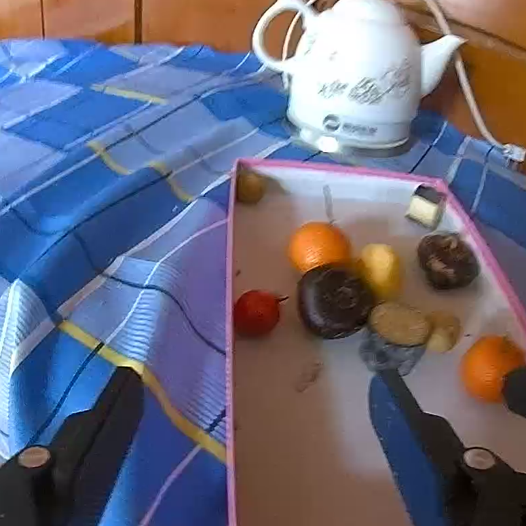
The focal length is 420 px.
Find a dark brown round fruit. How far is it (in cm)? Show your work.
Pixel: (334, 303)
Edges: (323, 265), (346, 336)
Span in pixels = √((346 − 323)² + (336 − 265)²) = 75 px
True span ≈ 4.2 cm
Depth = focal length × true span ÷ span in pixels = 420 × 4.2 ÷ 75 = 23.5 cm
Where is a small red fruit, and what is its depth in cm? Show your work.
Pixel: (256, 311)
Edges: (233, 308), (278, 319)
Span in pixels = √((278 − 233)² + (319 − 308)²) = 46 px
True span ≈ 2.5 cm
Depth = focal length × true span ÷ span in pixels = 420 × 2.5 ÷ 46 = 22.8 cm
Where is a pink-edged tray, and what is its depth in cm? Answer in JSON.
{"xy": [316, 511], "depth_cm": 16.3}
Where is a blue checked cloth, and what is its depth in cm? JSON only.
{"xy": [41, 198], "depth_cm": 31.4}
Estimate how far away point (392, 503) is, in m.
0.167
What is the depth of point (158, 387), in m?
0.195
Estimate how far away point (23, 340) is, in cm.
21.0
